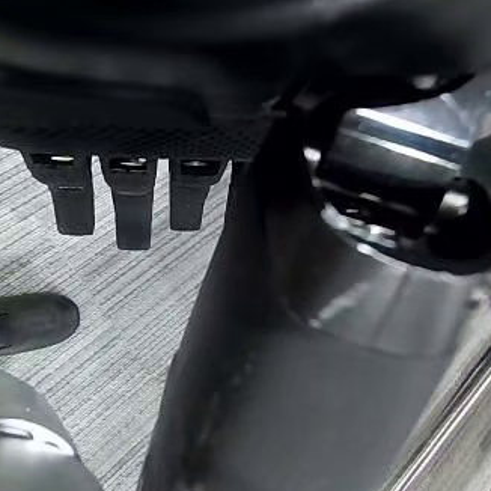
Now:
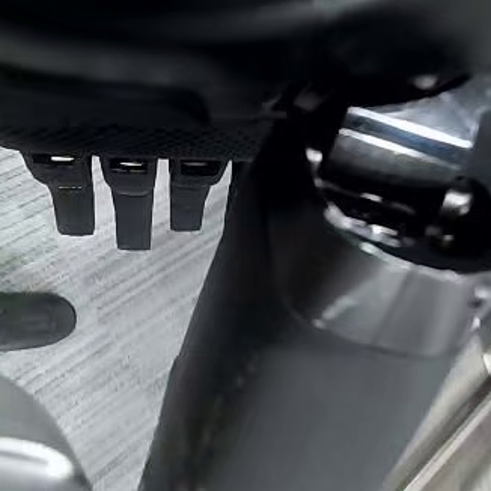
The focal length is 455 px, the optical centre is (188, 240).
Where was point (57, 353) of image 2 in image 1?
[65, 351]
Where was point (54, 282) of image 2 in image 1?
[55, 281]
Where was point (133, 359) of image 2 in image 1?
[141, 349]
